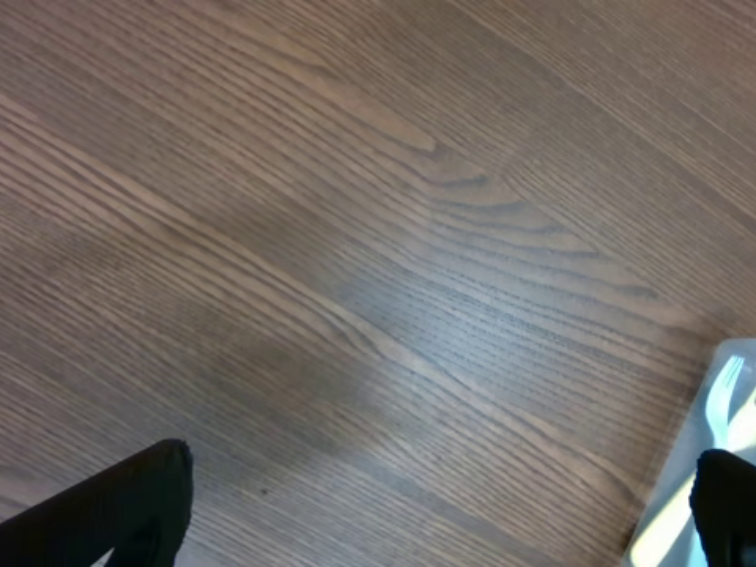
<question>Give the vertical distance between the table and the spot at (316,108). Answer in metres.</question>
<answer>approximately 0.000 metres</answer>
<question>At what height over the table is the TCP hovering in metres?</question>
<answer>approximately 0.223 metres</answer>
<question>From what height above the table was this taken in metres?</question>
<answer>approximately 0.318 metres</answer>
